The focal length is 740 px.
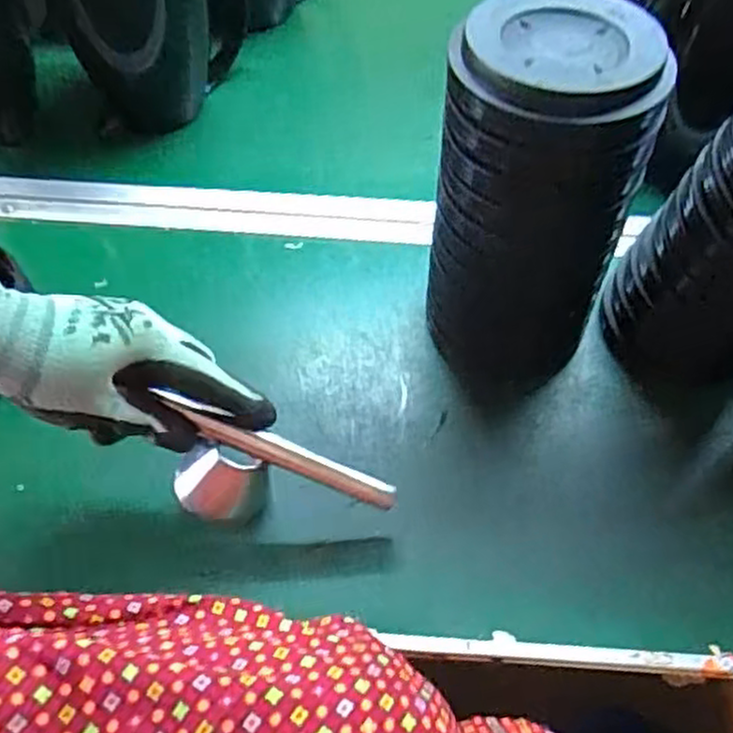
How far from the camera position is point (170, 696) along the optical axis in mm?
343

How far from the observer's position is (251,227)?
65.5cm

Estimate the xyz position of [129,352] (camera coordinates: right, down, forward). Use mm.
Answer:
(-124, -6, 404)

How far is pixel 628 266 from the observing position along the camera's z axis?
586 mm

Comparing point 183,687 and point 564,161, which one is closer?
point 183,687

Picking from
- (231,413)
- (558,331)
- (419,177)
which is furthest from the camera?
(419,177)

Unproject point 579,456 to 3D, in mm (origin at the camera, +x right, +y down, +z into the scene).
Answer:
(157, 67, 539)

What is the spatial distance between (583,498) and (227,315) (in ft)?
1.017

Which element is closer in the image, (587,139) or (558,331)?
(587,139)

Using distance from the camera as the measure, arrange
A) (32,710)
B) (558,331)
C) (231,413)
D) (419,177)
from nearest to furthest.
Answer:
(32,710) < (231,413) < (558,331) < (419,177)

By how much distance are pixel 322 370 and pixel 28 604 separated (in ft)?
0.843

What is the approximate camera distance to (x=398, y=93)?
2.371ft

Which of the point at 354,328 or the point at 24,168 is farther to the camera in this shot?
the point at 24,168

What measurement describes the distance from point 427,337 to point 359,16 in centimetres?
39.8

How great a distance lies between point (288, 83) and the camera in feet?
2.489

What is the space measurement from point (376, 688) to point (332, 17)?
68.7cm

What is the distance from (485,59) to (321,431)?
0.871 ft

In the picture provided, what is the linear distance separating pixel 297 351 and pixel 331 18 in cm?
41.1

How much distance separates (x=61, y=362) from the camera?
38.8cm

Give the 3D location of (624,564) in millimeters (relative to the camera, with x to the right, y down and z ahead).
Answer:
(182, 139, 503)

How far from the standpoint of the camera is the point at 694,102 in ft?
2.245

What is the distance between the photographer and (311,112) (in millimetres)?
727

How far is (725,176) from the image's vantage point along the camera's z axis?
1.559 ft
